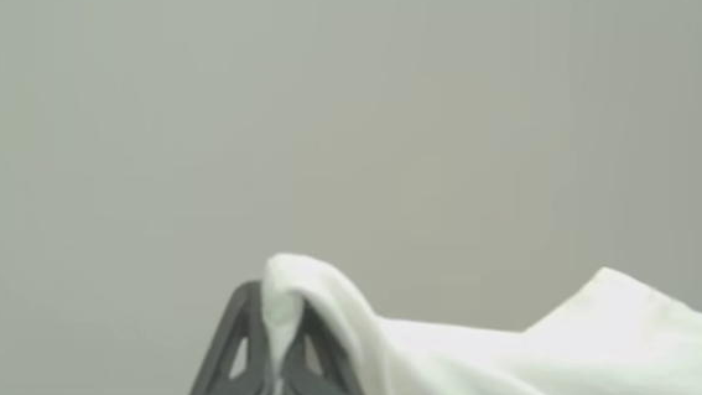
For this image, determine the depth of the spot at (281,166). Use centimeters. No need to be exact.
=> ~45cm
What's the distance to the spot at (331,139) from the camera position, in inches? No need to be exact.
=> ~18in
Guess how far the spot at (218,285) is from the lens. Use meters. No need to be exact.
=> ~0.46m
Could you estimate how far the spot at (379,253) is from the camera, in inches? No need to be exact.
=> ~19in
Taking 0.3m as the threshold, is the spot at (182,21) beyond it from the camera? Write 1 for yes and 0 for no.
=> 1
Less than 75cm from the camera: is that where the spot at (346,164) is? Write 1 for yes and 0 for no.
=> 1
